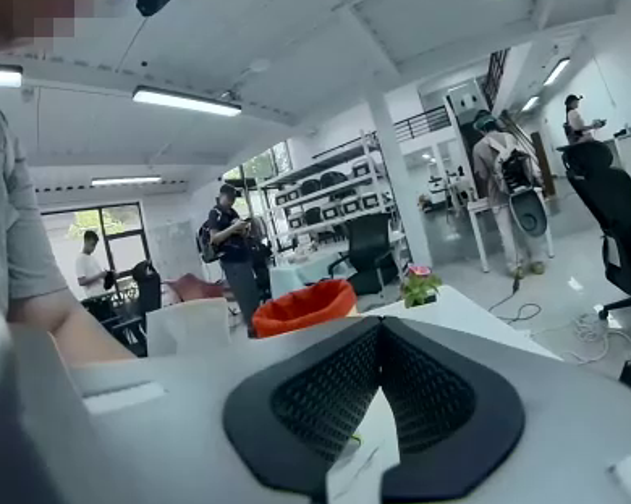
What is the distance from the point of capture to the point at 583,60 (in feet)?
5.389

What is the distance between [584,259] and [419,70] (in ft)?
10.160

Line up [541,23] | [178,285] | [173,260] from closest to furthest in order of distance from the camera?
[541,23], [178,285], [173,260]

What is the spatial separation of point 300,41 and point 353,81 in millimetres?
1296

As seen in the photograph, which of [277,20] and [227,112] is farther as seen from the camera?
[227,112]

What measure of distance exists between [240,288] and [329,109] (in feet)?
9.419

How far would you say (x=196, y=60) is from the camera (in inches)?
78.77

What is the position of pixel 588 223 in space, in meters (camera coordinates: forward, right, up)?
(1.936, 3.491, 0.167)

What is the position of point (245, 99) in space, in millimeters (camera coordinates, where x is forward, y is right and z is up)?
(3007, -1073, 2022)

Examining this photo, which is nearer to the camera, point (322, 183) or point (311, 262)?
point (311, 262)

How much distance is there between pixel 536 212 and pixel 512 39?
2.416 metres

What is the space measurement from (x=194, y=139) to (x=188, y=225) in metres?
2.456

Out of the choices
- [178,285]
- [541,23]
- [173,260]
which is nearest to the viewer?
[541,23]

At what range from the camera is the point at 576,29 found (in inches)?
49.26

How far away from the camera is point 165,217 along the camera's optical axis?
5.470m

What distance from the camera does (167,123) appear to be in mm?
3100

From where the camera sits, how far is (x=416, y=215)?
3.146 meters

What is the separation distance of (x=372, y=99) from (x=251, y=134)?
2.387 meters

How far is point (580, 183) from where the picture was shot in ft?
2.245

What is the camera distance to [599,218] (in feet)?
2.320

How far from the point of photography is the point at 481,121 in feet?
5.407

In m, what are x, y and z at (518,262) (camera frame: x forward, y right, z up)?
(1.799, 1.856, -0.189)
